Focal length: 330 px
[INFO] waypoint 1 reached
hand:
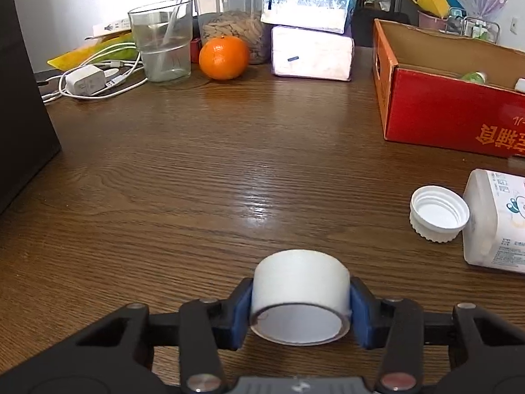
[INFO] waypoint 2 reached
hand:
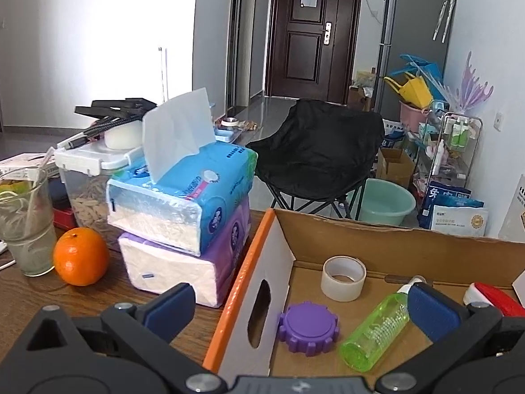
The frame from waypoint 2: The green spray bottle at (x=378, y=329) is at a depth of 25.9 centimetres.
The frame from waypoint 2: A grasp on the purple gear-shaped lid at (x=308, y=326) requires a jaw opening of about 5.2 centimetres.
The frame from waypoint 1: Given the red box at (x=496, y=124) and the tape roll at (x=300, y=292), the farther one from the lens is the red box.
